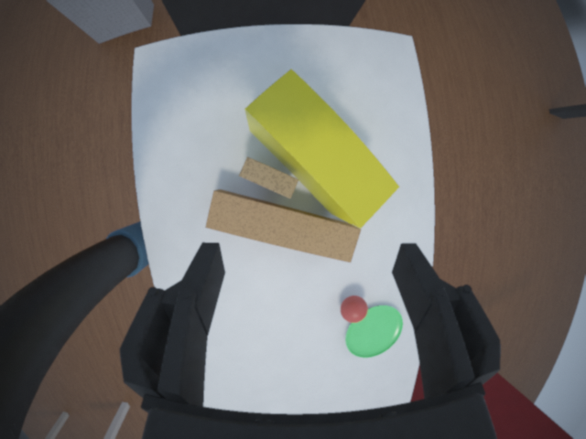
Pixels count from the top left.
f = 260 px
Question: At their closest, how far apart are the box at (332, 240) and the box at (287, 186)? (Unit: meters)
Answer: around 0.02m

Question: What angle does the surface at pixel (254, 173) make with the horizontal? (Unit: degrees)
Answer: around 0 degrees

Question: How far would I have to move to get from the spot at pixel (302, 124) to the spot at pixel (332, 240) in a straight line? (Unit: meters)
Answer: around 0.19m

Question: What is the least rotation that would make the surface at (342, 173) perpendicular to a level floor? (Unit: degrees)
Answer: around 90 degrees

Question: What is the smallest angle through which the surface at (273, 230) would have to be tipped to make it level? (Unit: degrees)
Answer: around 0 degrees

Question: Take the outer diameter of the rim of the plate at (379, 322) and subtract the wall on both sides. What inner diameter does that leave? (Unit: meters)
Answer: around 0.13m

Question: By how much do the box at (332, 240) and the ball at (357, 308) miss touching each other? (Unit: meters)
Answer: around 0.08m

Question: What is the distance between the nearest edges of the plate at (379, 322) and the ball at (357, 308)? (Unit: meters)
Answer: around 0.01m

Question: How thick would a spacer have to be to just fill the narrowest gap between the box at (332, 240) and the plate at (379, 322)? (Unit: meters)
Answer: around 0.13m

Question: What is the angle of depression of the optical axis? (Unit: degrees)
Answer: around 79 degrees

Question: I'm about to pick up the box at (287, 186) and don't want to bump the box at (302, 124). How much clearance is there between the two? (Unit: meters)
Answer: around 0.01m

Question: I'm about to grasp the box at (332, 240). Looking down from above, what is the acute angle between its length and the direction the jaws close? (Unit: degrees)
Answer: around 15 degrees

